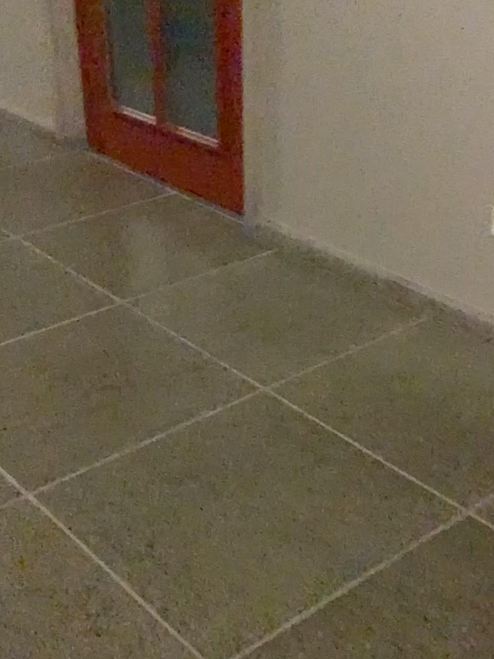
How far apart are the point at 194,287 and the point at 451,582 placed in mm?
1485

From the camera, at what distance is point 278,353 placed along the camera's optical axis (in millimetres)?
2771

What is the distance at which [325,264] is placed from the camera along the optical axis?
3.23 meters

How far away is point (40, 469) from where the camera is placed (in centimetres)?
229

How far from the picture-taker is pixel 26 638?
5.95 ft

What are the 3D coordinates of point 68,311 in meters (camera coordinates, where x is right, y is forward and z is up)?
(-0.54, 3.02, 0.06)

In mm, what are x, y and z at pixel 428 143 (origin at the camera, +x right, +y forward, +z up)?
(505, 2769, 519)

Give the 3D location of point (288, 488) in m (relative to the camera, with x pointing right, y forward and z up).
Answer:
(0.09, 2.22, -0.36)

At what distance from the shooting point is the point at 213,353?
2781 millimetres

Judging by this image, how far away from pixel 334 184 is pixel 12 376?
3.82 ft

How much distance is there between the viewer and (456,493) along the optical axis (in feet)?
7.18

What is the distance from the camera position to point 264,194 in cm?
341

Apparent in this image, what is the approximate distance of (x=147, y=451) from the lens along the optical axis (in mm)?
2351

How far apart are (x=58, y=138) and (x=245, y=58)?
141 cm

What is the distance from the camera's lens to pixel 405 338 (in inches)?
111
